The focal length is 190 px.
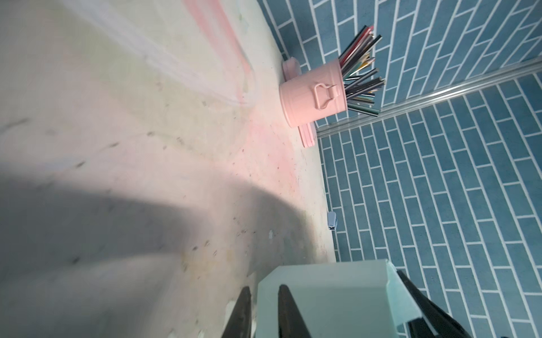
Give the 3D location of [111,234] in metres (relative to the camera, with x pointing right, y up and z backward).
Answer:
(-0.069, -0.021, -0.086)

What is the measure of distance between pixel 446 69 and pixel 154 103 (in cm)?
86.6

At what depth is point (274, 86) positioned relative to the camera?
365 mm

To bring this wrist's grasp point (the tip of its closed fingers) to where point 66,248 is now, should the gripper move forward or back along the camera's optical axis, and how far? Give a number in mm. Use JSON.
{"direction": "back", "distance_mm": 22}

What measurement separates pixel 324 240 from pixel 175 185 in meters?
0.504

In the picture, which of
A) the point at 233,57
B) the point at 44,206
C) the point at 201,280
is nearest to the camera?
the point at 44,206

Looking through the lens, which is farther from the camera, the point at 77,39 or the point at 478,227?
the point at 478,227

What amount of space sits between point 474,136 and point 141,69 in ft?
3.114

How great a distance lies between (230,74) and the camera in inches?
8.42

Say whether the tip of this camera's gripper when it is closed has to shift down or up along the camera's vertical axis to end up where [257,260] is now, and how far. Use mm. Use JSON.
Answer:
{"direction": "down", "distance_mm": 23}

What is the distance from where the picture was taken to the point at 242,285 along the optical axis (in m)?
0.167

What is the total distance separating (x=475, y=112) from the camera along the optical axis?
0.654 meters

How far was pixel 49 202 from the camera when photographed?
7.1 centimetres

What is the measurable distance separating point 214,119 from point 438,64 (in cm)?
77.3

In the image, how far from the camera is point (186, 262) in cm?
11.9

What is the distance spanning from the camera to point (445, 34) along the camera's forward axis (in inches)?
19.41

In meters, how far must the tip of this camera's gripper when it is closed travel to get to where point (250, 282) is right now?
0.091

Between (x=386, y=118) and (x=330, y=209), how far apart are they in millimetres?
417

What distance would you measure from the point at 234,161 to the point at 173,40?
101 millimetres

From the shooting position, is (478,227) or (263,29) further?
(478,227)

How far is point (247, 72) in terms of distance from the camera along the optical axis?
10.25 inches

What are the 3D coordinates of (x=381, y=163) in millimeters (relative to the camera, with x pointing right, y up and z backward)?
(469, 76, -751)

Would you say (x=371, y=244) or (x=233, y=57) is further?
(x=371, y=244)

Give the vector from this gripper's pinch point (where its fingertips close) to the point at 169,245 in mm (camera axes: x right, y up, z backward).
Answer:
(-54, 18, -17)

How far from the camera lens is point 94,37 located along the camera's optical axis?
9.4 centimetres

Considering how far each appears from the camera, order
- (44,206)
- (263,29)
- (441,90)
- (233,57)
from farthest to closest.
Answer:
(441,90), (263,29), (233,57), (44,206)

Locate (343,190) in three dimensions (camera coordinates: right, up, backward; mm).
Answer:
(335, -24, -797)
